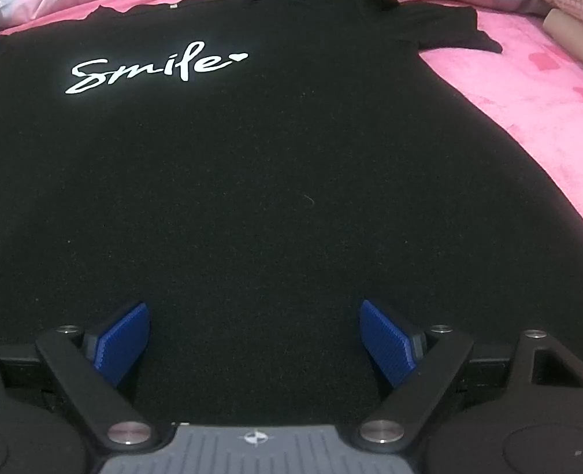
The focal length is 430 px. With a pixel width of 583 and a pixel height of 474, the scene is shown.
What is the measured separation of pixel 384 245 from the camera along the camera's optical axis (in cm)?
17.4

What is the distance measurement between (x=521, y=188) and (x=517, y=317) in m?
0.082

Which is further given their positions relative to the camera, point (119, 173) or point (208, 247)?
point (119, 173)

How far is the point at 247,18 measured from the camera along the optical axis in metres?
0.429

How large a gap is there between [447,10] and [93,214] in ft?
1.576

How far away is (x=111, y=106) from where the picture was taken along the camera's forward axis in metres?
0.281

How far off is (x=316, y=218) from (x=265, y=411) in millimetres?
90

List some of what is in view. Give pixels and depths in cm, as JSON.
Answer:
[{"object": "black T-shirt", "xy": [213, 179], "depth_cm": 21.0}]

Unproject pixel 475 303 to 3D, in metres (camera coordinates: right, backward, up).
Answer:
(0.069, -0.150, -0.025)

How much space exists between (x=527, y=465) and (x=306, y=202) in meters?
0.157

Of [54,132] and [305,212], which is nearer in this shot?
[305,212]

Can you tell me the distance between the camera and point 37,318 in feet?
0.456

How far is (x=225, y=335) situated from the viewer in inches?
5.67

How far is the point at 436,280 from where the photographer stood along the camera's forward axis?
159mm

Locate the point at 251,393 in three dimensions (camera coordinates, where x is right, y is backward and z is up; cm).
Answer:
(-1.2, -12.7, -4.9)

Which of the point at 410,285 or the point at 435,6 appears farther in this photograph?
the point at 435,6

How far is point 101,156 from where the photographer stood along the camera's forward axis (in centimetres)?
23.2

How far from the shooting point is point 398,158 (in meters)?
0.218
